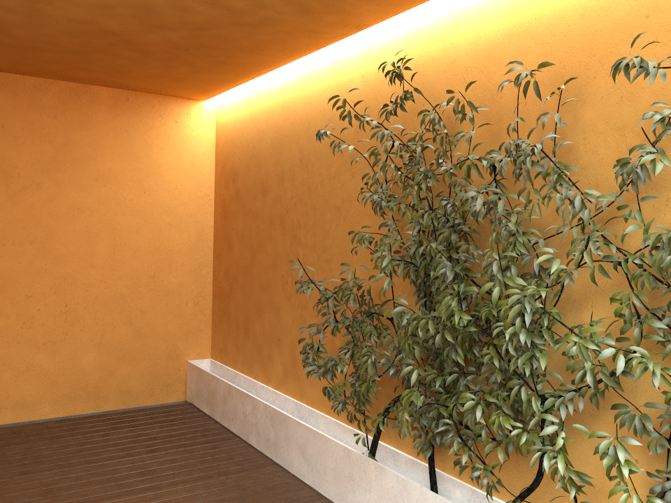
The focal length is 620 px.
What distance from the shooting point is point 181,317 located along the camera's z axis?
614 centimetres

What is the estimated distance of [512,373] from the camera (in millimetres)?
2710

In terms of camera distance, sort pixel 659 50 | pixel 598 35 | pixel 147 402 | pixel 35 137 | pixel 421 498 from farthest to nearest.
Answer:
pixel 147 402 > pixel 35 137 > pixel 421 498 > pixel 598 35 > pixel 659 50

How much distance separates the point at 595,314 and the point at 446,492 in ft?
4.52

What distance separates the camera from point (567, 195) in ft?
8.05

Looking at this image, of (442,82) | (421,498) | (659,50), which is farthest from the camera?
(442,82)

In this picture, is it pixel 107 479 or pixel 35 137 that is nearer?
pixel 107 479

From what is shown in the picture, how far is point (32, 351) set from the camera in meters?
5.41

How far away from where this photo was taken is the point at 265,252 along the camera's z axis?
5.30m

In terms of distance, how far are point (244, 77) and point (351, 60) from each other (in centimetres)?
129

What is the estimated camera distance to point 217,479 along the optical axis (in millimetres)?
4238

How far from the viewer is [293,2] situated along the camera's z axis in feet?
11.3

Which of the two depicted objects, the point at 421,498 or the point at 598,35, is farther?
the point at 421,498

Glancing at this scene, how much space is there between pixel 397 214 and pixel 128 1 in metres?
1.99

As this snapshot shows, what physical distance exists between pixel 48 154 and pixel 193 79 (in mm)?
1441

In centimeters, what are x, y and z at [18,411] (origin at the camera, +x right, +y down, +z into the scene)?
(-275, 139, 537)

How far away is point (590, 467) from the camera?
2699 mm

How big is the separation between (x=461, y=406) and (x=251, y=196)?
3.23 meters

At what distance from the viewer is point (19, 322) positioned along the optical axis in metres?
5.34

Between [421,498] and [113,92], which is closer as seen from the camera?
[421,498]

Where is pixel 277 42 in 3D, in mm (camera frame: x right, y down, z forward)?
(-398, -1423, 4209)

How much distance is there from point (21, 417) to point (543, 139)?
4.91 metres

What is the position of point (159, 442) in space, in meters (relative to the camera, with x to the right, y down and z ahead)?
(-1.40, 1.52, 4.94)
